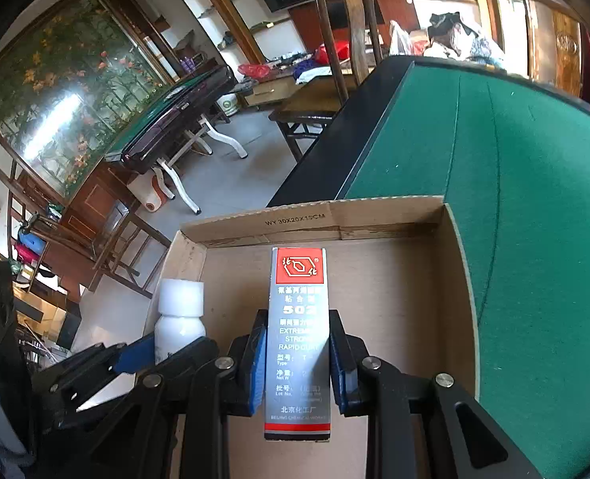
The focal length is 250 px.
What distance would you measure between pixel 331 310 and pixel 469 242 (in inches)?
4.61

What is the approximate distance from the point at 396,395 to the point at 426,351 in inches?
2.86

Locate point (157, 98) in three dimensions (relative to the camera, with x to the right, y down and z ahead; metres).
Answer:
(-1.608, -1.688, 2.198)

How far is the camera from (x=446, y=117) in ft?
0.72

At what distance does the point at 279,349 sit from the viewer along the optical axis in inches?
3.77

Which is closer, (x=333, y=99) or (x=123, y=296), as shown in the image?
(x=333, y=99)

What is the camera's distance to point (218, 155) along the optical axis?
2058mm

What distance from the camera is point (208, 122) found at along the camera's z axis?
153.1cm

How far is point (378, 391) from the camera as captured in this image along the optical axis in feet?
0.21

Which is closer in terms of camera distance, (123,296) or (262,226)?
(262,226)

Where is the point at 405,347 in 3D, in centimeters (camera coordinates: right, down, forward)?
(6.4, 6.2, 12.1)

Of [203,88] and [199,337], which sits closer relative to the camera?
[199,337]

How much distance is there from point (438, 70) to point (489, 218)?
32.2 cm

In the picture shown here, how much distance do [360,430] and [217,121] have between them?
2.98 meters

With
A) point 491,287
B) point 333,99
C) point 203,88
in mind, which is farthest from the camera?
point 203,88

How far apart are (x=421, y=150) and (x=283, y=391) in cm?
23.1

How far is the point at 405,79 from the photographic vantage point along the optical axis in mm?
295

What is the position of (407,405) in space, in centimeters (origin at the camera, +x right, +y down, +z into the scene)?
(3.3, 4.8, 5.4)

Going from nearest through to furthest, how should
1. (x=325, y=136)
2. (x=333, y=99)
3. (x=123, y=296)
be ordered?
1. (x=325, y=136)
2. (x=333, y=99)
3. (x=123, y=296)

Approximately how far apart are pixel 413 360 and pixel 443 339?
0.071 ft

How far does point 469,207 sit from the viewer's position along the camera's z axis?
0.16m

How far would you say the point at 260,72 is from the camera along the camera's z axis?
1.95 meters

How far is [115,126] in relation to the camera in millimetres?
1916
